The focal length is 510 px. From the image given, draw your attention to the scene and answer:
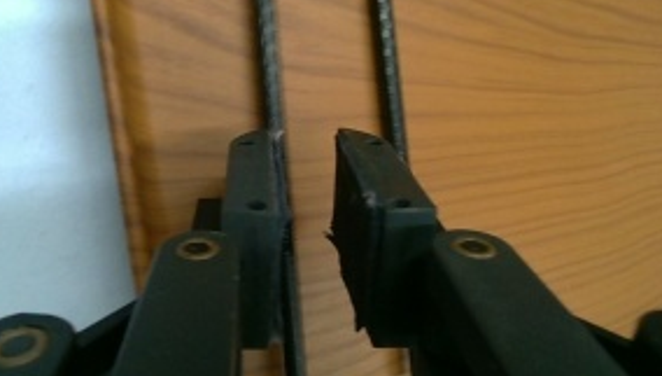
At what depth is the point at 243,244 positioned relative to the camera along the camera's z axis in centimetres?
7.7

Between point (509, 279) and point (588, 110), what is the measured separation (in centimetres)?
12.9

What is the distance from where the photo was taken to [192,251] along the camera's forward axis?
7.4 cm

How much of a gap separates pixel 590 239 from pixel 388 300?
113 mm

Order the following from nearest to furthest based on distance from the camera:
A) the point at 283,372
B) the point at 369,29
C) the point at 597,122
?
the point at 283,372
the point at 369,29
the point at 597,122

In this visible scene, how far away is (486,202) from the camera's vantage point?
0.15 m

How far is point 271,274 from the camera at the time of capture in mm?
77

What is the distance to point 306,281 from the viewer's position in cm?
11.7

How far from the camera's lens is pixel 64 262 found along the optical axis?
97mm

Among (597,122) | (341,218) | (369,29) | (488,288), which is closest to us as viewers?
(488,288)

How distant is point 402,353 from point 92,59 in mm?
99

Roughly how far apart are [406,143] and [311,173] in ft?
0.10

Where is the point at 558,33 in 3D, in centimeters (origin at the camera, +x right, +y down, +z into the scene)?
(7.3, -5.0, 17.2)

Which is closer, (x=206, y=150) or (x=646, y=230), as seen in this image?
(x=206, y=150)

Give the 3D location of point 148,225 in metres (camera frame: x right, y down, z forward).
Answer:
(-0.038, 0.008, 0.102)

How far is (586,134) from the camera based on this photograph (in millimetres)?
172

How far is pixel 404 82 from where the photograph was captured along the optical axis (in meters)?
0.14

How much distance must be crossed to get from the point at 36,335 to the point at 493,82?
5.36 inches

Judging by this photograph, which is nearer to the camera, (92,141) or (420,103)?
(92,141)

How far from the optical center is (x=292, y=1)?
12.5cm

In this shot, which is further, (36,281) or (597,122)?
(597,122)

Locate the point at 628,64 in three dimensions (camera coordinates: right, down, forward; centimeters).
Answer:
(10.3, -4.3, 18.8)

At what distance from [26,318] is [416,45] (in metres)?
0.12
